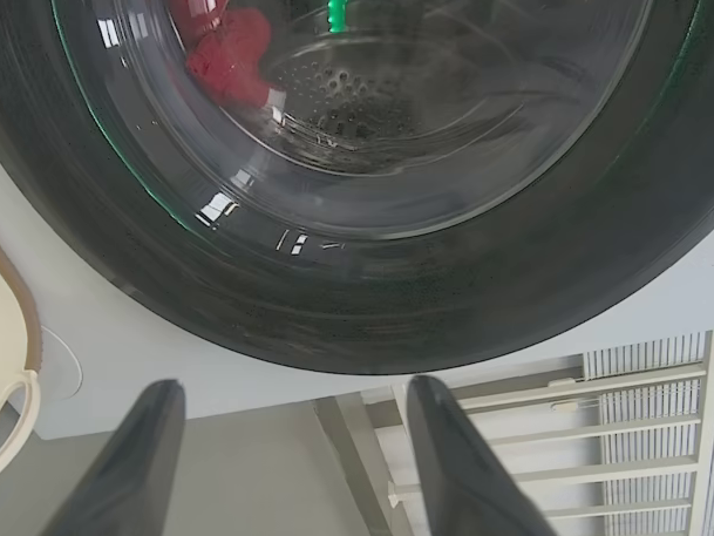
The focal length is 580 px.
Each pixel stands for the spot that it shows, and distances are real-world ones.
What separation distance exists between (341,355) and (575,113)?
0.722ft

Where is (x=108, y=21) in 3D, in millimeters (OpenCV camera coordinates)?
(-155, -153, 347)

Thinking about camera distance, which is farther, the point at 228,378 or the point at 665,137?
the point at 228,378

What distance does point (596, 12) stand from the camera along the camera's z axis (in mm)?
354

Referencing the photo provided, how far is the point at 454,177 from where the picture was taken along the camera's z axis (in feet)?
1.359

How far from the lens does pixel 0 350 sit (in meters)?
0.431

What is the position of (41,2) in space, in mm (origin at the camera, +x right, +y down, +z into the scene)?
(-175, -147, 305)

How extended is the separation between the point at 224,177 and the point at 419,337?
18.2 cm

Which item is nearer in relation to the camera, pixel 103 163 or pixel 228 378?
pixel 103 163

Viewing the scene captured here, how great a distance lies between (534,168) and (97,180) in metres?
0.281

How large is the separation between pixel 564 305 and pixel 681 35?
0.168 m

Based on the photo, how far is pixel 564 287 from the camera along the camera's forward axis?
1.271 feet

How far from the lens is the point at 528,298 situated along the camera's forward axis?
39.7 centimetres

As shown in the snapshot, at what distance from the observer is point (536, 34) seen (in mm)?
378

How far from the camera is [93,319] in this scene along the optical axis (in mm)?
455

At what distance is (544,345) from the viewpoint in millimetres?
452

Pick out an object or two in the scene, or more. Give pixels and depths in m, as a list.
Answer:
- door [599,268]: 0.379 m
